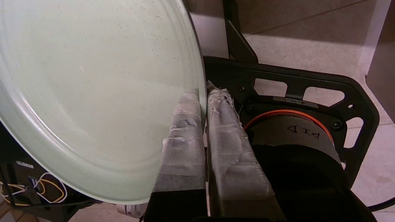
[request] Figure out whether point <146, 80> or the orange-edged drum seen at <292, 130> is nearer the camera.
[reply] Point <146, 80> is the nearer one.
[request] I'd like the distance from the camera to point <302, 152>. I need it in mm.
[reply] Close to 194 millimetres.
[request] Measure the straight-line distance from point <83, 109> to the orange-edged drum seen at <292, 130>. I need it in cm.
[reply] That's roughly 18 centimetres.
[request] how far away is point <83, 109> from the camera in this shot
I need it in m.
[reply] It's 0.21 metres away.
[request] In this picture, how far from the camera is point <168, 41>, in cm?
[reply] 14 centimetres, roughly.
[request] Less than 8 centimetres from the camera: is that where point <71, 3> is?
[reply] No
